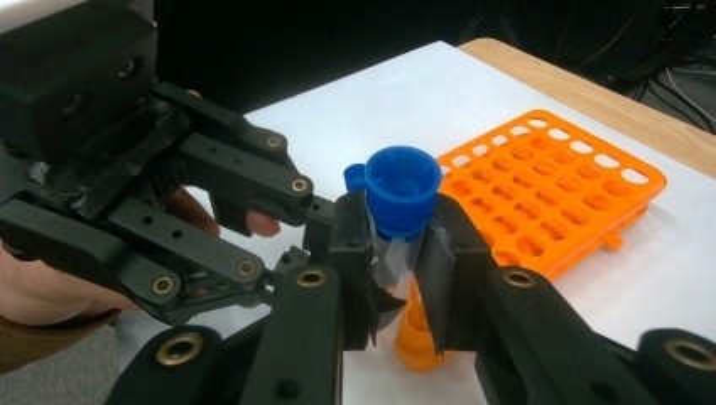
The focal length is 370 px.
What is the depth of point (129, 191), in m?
0.121
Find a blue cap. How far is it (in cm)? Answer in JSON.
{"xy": [401, 176], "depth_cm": 7.4}
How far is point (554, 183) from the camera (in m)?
0.276
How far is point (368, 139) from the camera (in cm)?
41.4
